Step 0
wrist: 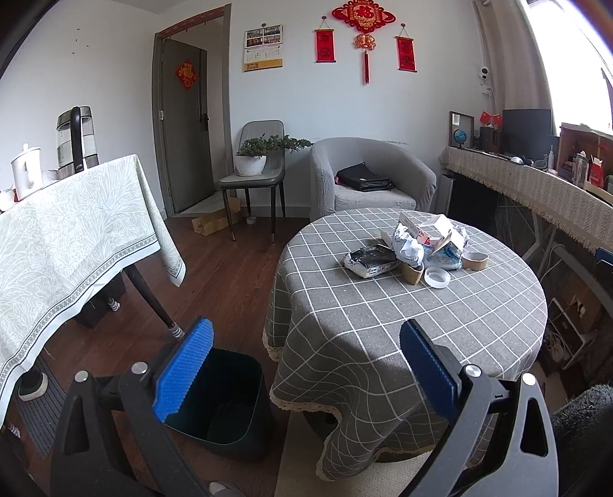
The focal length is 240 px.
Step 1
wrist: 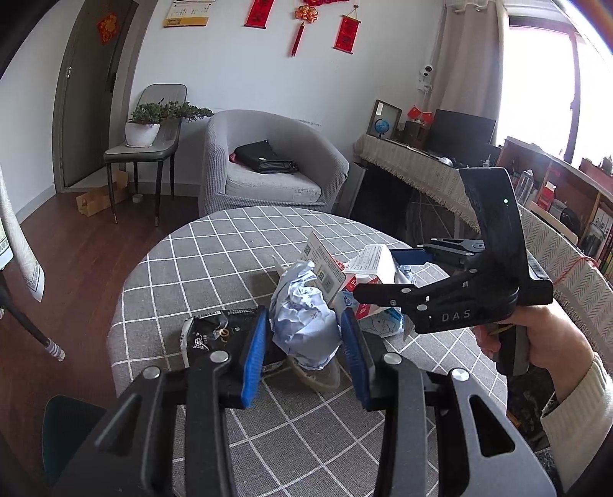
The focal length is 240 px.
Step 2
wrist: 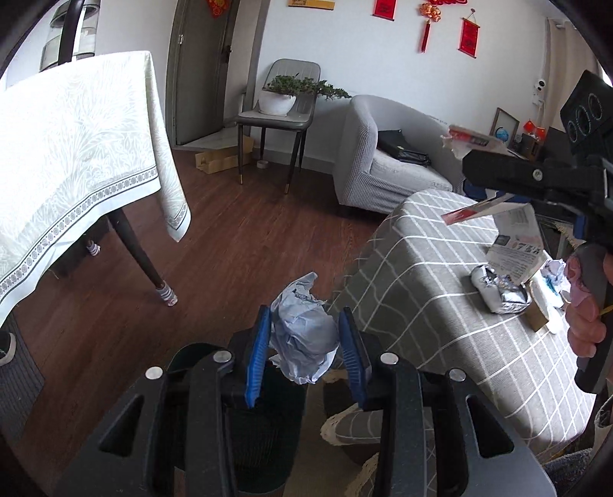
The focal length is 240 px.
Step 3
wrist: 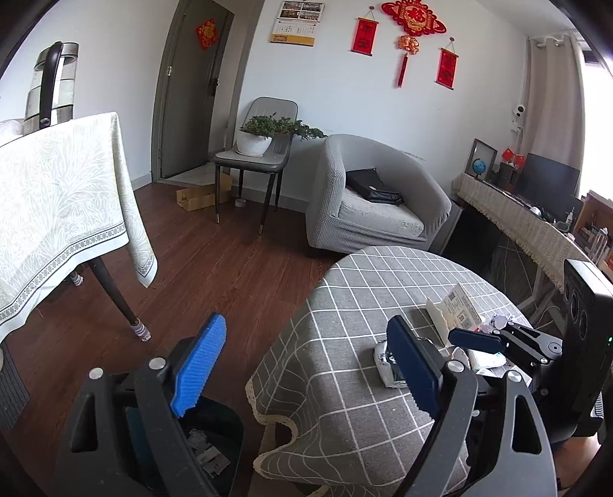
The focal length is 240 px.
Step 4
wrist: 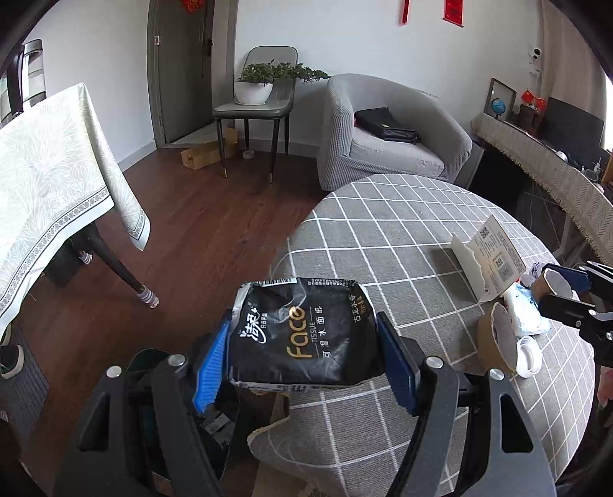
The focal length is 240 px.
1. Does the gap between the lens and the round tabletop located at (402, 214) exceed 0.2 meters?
Yes.
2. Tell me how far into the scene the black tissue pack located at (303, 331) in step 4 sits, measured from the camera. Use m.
0.10
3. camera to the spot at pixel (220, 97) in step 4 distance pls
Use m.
2.16
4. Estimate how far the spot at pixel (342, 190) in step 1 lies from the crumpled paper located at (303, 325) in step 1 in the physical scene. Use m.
1.75
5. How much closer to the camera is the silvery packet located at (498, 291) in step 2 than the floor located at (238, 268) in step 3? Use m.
0.95
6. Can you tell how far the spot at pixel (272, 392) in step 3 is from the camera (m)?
0.26
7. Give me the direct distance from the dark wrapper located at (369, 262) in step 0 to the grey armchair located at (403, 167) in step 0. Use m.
1.26
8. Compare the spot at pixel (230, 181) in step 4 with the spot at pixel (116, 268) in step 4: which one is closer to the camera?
spot at pixel (116, 268) in step 4
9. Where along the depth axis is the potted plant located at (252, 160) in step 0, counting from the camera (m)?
1.45
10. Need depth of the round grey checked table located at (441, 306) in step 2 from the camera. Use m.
0.16
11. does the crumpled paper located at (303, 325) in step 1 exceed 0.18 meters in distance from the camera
No.
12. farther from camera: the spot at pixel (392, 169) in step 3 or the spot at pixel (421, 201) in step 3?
spot at pixel (392, 169) in step 3
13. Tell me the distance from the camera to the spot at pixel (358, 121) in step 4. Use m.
1.15
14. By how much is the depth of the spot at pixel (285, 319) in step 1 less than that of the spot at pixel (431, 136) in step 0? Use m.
1.37
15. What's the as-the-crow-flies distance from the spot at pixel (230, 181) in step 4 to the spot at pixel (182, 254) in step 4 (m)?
0.61
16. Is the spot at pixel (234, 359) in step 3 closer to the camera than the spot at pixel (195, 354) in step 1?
No.
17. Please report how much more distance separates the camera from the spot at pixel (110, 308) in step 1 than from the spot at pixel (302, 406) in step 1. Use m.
0.50
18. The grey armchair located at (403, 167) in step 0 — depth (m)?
1.31
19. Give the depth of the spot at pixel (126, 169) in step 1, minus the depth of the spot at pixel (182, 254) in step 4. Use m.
0.41
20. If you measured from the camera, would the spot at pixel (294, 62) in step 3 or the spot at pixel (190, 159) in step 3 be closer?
spot at pixel (294, 62) in step 3
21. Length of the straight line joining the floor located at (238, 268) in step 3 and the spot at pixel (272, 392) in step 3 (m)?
0.90
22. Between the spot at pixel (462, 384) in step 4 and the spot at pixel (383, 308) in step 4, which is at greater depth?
spot at pixel (383, 308) in step 4
